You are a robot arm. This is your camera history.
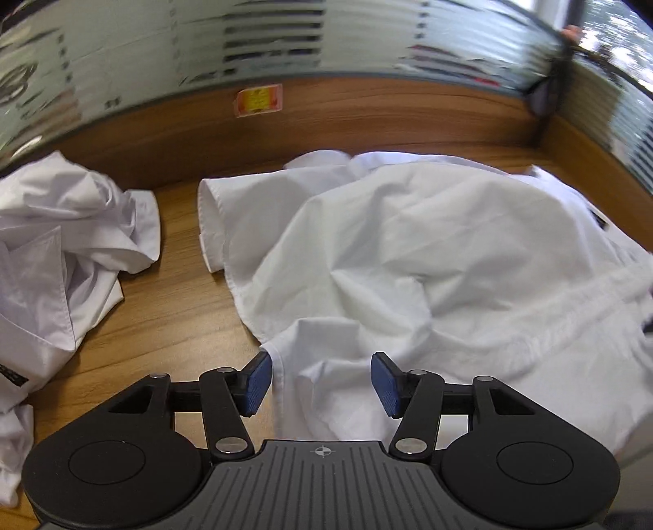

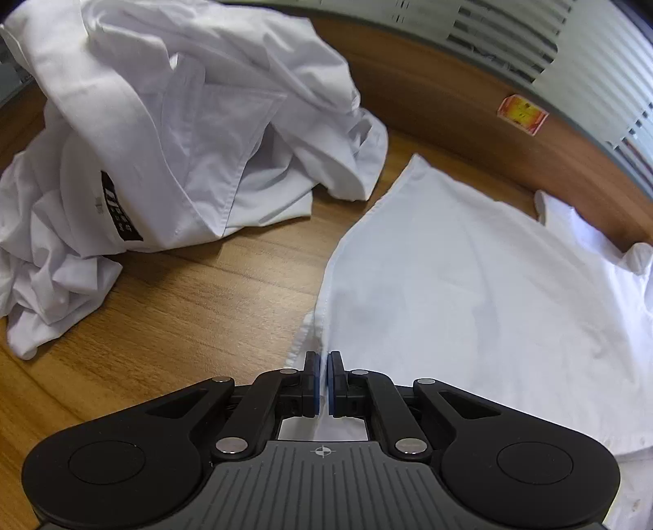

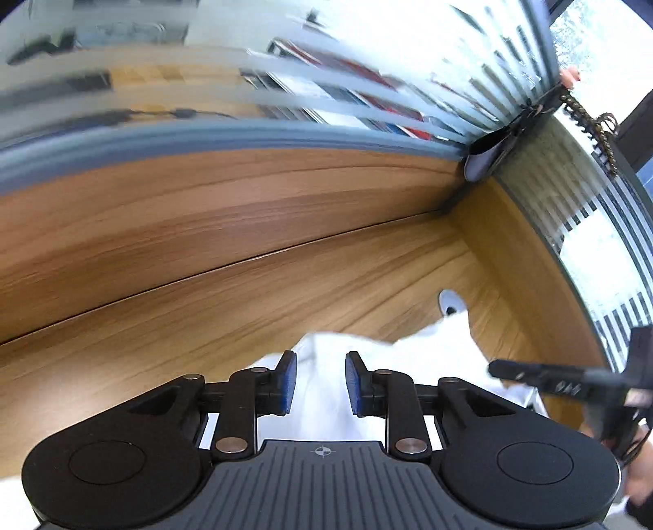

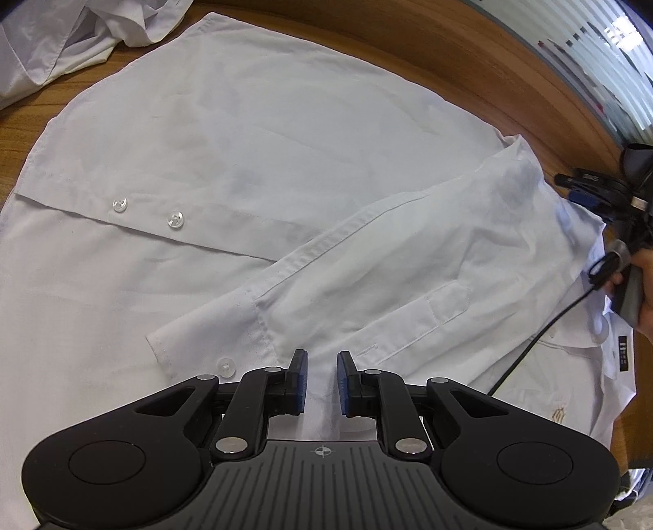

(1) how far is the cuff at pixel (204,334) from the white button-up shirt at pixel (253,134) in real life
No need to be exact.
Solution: 6 in
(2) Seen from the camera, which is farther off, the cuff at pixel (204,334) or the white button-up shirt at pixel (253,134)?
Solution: the white button-up shirt
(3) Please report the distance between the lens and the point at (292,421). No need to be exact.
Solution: 6 in
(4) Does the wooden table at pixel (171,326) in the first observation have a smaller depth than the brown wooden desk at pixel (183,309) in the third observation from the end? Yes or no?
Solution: no
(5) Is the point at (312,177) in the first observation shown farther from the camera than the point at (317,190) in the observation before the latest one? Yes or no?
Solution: yes
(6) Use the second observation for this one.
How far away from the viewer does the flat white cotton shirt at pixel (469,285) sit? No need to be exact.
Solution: 10 in
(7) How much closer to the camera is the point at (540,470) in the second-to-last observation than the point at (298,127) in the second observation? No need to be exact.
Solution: 8 in
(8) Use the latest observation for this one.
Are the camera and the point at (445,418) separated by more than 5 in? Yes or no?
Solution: no
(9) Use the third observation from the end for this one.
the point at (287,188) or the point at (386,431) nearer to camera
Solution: the point at (386,431)
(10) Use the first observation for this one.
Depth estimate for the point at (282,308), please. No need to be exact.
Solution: 10 in
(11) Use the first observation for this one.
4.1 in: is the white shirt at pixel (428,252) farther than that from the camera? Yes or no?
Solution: yes
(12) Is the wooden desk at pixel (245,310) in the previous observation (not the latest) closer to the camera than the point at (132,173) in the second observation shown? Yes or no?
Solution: no
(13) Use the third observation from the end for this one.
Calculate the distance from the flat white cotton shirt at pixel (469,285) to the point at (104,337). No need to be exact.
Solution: 12 in
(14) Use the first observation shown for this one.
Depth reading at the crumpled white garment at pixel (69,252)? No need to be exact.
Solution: 8 in
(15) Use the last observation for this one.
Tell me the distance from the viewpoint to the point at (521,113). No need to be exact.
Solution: 14 in
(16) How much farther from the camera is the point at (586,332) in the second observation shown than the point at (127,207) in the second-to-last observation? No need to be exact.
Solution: 4 in
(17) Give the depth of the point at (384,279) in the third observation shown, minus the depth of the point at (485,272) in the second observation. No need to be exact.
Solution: 3 in
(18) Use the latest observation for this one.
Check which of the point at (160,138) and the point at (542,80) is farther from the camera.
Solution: the point at (542,80)
